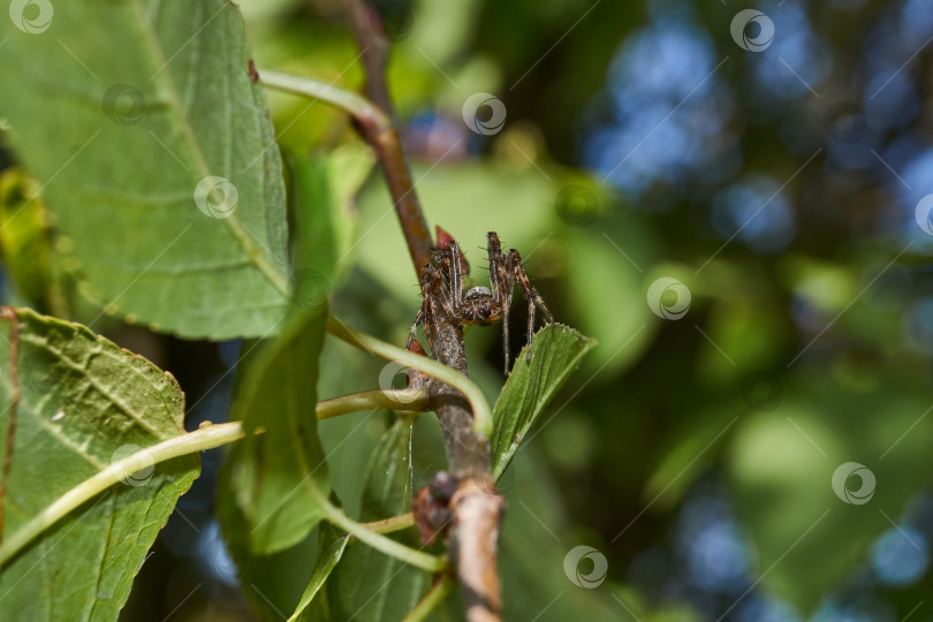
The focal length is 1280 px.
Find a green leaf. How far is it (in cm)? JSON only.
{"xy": [287, 440], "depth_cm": 15.4}
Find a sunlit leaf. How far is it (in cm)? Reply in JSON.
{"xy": [533, 388], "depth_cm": 16.8}
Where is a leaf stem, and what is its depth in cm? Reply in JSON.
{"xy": [421, 366], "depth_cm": 16.0}
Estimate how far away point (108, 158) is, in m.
0.175
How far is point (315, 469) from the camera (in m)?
0.160
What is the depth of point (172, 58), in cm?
17.8
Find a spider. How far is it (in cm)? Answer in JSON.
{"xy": [475, 297], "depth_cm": 17.2}
